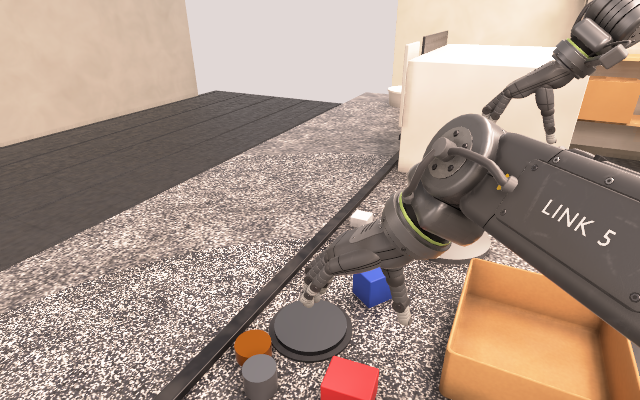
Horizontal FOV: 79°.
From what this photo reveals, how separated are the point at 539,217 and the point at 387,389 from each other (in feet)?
1.263

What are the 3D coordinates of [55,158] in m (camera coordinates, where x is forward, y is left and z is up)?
(3.896, 2.646, 0.415)

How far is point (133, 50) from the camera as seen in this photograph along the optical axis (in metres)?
5.403

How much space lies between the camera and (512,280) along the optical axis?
2.038ft

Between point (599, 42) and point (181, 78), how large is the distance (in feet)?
21.411

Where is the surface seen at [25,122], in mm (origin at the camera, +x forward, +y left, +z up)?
(4387, 3318, 873)

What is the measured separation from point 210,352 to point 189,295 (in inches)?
6.11

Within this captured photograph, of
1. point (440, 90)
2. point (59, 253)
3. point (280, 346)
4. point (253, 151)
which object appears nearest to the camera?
point (280, 346)

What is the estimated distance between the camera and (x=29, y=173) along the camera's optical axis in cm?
354.4

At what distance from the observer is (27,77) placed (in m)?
4.318

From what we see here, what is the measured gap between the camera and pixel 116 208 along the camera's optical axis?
2913mm

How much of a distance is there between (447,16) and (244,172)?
3.673 metres

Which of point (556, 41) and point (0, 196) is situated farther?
point (556, 41)

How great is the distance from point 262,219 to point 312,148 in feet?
1.730

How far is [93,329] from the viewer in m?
0.609

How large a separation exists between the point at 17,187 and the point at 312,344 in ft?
12.185

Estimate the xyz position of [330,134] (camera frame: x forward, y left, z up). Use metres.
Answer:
(1.535, -0.041, 0.258)

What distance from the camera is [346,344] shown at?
22.57 inches

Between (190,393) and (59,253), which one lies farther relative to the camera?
(59,253)

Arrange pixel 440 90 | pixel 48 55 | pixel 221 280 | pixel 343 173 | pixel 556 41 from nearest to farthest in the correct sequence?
pixel 221 280 < pixel 440 90 < pixel 343 173 < pixel 556 41 < pixel 48 55

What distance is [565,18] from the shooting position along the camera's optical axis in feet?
11.708

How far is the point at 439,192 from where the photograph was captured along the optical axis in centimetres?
27.8

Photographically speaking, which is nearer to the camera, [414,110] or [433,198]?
[433,198]
